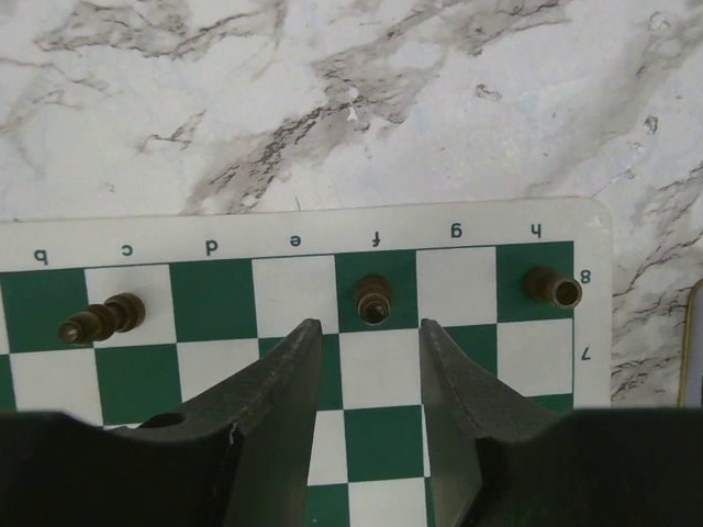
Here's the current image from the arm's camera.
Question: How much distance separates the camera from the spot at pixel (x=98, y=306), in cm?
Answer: 19.9 cm

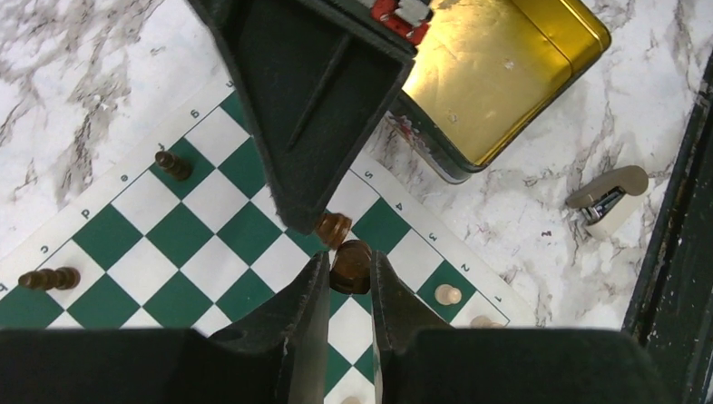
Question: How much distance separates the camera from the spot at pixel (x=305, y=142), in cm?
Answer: 15.1 cm

